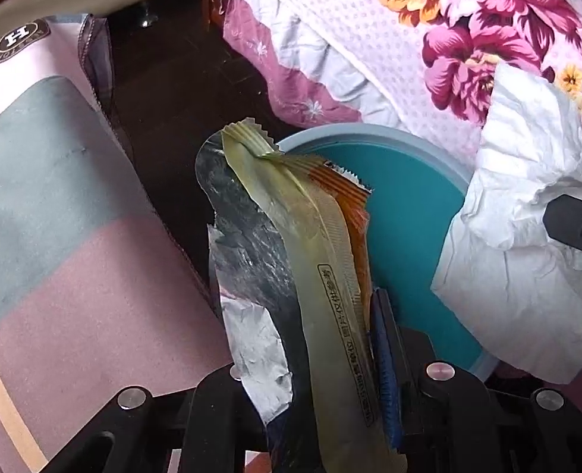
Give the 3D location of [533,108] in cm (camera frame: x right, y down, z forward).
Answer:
(10.0, -5.3, 12.1)

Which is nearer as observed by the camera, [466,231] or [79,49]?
[466,231]

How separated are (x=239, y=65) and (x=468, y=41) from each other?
0.76 m

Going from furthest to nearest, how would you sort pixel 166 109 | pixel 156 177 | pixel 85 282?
pixel 166 109
pixel 156 177
pixel 85 282

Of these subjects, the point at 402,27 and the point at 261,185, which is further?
the point at 402,27

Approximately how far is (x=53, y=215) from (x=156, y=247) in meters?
0.07

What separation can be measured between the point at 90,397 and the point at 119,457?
123mm

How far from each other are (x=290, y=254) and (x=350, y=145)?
23.2cm

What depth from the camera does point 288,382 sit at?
0.256ft

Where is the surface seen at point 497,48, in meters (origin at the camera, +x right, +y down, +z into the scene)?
(0.185, -0.171, 0.261)

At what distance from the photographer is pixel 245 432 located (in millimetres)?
73

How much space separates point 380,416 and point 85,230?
0.17m

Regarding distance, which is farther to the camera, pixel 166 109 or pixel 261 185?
pixel 166 109

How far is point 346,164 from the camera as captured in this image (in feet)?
1.04

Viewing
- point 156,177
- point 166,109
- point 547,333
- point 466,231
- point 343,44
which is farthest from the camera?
point 166,109

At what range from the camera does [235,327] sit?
3.36 inches

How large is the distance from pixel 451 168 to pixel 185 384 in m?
0.26

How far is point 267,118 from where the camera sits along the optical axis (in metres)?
0.85

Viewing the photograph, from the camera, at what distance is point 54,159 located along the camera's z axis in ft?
0.64

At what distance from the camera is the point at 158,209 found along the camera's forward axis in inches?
29.88

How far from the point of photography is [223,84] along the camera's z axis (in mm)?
890

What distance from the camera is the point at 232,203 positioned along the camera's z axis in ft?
0.30

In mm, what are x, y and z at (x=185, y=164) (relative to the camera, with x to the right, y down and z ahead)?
(-244, -160, 798)
